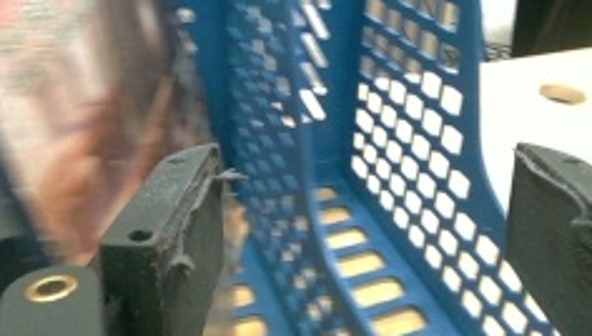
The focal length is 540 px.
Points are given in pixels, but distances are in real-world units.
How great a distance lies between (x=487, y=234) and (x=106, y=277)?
209 mm

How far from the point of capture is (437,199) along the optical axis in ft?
0.921

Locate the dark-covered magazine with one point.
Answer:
(79, 56)

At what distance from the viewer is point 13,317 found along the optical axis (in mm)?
63

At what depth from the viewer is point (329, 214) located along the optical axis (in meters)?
0.366

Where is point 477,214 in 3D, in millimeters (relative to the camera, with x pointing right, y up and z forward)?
(85, -22, 251)

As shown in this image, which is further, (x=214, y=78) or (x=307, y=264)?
(x=214, y=78)

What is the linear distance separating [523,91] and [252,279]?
36.1 centimetres

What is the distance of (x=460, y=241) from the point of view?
0.267 m

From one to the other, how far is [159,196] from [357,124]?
0.926ft

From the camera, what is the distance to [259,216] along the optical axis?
0.301m

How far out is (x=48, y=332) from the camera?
61mm

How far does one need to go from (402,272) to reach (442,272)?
35 millimetres

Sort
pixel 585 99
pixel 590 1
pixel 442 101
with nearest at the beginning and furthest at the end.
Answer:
1. pixel 442 101
2. pixel 585 99
3. pixel 590 1

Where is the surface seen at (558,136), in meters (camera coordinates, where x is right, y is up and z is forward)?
(0.226, 0.027, 0.461)

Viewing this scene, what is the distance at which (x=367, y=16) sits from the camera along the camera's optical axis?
316 millimetres

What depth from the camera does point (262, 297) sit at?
0.305 metres

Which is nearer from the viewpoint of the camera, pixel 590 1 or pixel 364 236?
pixel 364 236
